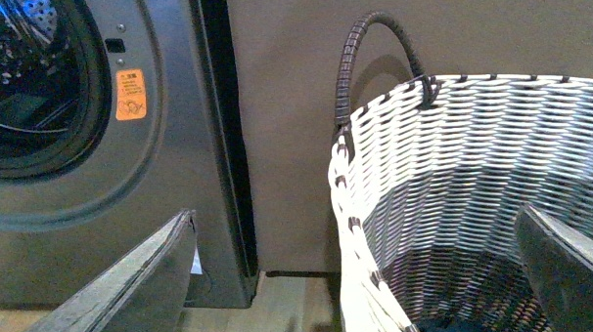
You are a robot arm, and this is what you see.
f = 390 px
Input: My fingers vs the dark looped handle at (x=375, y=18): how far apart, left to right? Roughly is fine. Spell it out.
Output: four centimetres right
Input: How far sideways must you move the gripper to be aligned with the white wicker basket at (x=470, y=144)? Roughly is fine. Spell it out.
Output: eighteen centimetres right
